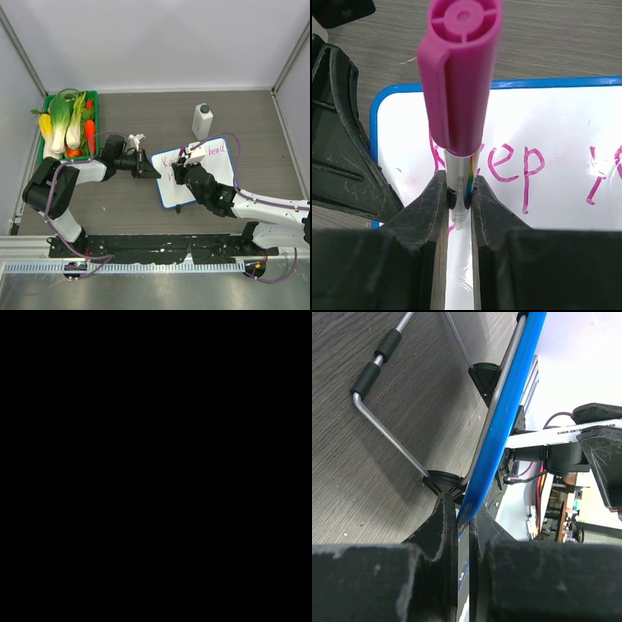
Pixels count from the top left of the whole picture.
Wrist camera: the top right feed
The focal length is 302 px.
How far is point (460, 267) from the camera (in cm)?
20.0
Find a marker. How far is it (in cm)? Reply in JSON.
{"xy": [461, 61], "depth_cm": 4.9}
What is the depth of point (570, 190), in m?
0.18
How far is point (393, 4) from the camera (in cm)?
42.3
